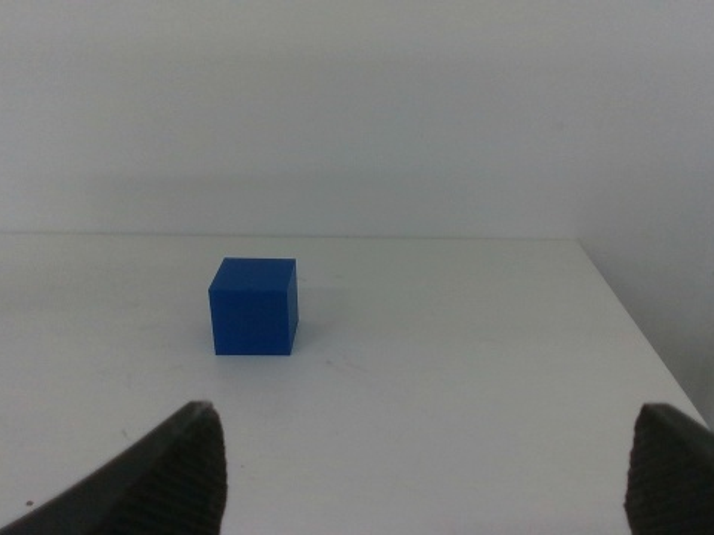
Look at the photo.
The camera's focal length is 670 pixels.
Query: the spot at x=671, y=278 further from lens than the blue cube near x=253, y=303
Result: yes
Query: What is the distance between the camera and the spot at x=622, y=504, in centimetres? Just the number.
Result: 33.6
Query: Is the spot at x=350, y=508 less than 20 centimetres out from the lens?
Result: no
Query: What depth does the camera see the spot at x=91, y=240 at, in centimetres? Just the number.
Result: 65.6
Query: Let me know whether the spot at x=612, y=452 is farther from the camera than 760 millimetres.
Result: no
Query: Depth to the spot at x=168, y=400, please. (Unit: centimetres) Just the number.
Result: 42.8
